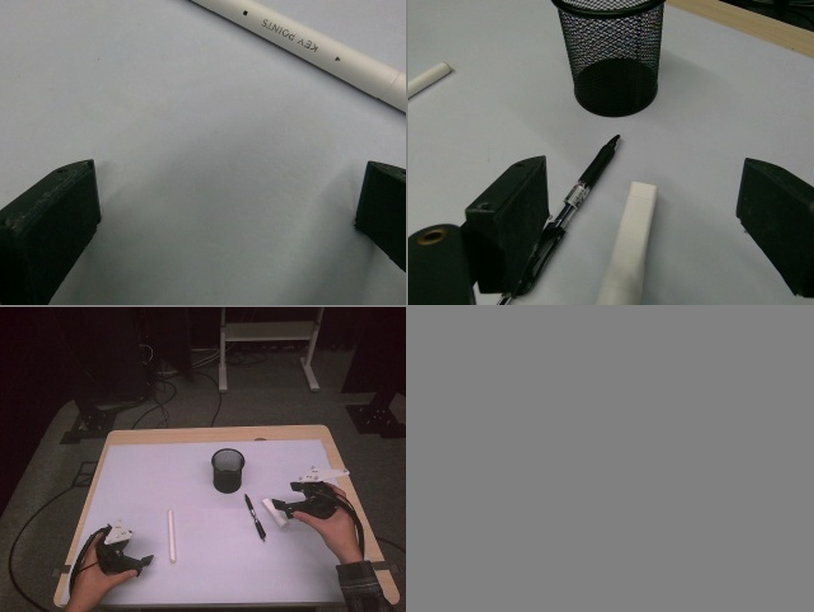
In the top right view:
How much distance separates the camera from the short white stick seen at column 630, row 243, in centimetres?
16.4
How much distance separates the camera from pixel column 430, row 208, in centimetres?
20.9
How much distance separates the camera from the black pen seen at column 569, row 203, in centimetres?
19.4
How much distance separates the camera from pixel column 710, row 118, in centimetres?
24.7
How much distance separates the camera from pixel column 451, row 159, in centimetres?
23.6
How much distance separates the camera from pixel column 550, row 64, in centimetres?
30.7
